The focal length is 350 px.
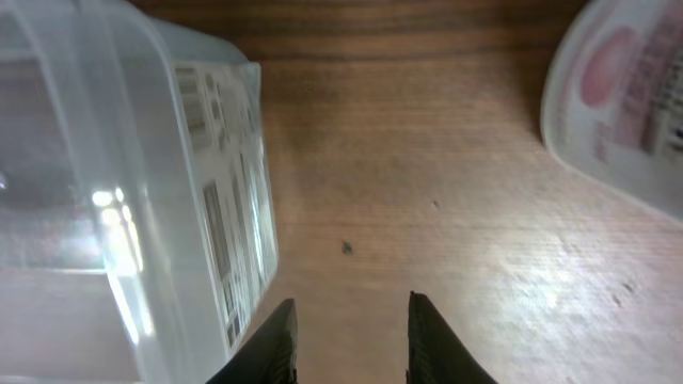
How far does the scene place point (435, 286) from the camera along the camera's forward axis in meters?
0.167

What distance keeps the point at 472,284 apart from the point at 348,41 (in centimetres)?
12.3

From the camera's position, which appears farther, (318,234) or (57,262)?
(57,262)

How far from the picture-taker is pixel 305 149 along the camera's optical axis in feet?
0.510

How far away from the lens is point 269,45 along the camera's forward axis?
14.4 cm

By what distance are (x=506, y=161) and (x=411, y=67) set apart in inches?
2.18

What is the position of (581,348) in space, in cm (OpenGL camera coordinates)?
(11.7, -7.6, -16.5)

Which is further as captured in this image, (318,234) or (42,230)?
(42,230)

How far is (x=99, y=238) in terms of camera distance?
18.8 cm

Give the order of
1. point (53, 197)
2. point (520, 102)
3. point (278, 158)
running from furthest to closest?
point (53, 197), point (278, 158), point (520, 102)

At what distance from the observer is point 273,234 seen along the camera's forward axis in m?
0.171

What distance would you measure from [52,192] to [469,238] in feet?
0.702

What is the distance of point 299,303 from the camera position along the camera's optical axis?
0.598 ft

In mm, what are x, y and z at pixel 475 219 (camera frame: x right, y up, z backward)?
(61, -13, -154)

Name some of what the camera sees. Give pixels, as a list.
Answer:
- pink label (628, 98)

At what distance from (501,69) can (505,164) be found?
0.038 m

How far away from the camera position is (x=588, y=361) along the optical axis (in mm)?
167

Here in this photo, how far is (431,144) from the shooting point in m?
0.146
